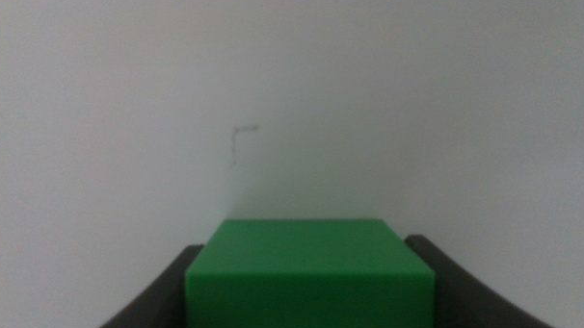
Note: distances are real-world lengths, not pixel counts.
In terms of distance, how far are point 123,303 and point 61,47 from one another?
0.267 feet

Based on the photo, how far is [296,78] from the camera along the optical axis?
0.132 meters

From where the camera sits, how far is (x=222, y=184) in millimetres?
134

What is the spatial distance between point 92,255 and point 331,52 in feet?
0.317

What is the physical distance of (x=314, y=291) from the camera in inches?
3.72

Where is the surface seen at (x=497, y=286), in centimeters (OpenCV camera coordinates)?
(6.5, 3.9, 13.7)

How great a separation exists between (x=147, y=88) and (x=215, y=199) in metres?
0.039

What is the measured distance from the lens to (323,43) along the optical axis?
5.19 inches

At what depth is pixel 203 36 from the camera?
0.434 ft

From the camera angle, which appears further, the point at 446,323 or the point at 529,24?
the point at 529,24

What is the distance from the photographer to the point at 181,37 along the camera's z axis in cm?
13.2

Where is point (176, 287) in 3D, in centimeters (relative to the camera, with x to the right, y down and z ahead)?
(-2.5, 2.7, 9.4)

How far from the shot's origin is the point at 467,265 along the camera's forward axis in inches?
5.40

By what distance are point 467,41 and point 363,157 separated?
47 millimetres

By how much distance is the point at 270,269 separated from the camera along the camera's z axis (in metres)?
0.096

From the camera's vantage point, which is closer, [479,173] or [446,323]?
[446,323]
